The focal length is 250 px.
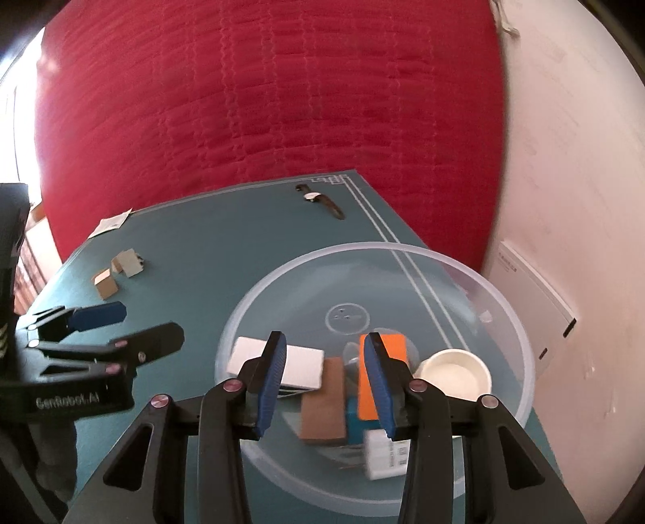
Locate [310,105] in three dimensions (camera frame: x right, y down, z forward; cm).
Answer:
(-2.7, -39.9, 49.6)

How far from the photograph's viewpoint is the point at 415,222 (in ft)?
2.249

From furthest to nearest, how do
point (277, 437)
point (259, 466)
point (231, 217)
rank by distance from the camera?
1. point (231, 217)
2. point (277, 437)
3. point (259, 466)

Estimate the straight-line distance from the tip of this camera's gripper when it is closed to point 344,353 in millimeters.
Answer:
63

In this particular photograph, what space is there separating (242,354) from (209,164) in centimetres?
57.4

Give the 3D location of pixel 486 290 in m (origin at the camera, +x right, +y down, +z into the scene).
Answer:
(0.144, 0.015, 0.183)

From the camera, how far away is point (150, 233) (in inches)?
16.30

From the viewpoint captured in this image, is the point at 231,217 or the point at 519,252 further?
the point at 519,252

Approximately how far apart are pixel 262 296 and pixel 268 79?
1.772 ft

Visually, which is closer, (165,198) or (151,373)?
(151,373)

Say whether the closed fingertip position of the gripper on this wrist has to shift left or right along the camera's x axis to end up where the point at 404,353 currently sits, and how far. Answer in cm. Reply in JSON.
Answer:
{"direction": "right", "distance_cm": 5.1}

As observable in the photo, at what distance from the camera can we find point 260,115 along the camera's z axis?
19.71 inches

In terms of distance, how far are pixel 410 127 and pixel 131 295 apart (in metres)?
0.688

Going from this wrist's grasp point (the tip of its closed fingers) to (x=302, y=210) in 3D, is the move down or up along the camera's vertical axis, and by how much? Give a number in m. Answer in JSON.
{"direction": "up", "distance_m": 0.142}

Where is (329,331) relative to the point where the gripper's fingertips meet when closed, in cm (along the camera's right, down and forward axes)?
(0.5, 1.2, 7.4)

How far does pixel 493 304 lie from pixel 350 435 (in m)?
0.156

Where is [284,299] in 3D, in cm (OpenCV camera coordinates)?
(-3.3, 2.3, 21.5)

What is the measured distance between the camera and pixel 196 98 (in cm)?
44.7

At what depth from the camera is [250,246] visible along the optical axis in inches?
12.90

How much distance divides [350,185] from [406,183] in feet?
0.708

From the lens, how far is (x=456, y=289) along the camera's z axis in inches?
8.32

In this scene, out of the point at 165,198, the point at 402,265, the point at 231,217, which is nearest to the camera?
the point at 402,265

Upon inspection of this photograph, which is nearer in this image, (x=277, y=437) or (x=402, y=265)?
(x=277, y=437)

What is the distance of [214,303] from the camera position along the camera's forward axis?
0.242m

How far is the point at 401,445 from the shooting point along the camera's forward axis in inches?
4.06

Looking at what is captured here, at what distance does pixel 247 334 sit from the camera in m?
0.177

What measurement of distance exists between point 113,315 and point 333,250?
21.6cm
